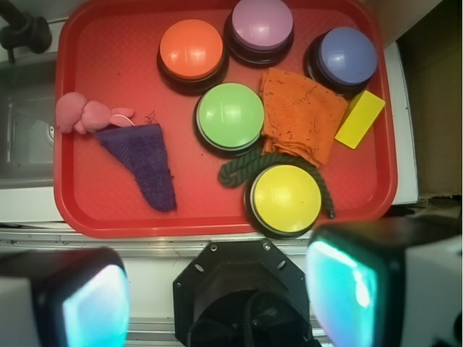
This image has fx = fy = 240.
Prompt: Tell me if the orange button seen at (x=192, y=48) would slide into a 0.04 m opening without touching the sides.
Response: No

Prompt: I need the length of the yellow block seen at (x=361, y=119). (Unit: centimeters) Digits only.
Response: 7.2

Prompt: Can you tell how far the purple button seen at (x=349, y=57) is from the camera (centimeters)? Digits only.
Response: 27.7

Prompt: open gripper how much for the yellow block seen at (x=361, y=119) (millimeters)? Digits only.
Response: 37

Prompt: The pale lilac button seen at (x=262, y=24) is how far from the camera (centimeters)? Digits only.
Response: 26.9

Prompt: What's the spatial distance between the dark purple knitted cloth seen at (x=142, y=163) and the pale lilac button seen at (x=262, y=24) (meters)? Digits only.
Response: 0.213

